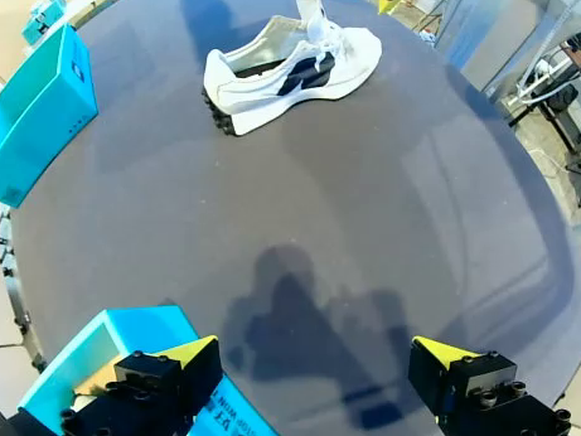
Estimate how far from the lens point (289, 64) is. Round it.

29 centimeters.

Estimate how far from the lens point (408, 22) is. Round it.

153 centimeters.

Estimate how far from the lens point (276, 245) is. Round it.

32 centimeters.

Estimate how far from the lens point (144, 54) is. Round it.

44 centimeters.

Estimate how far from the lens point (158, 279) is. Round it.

31 centimeters.

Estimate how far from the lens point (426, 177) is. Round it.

34 centimeters.

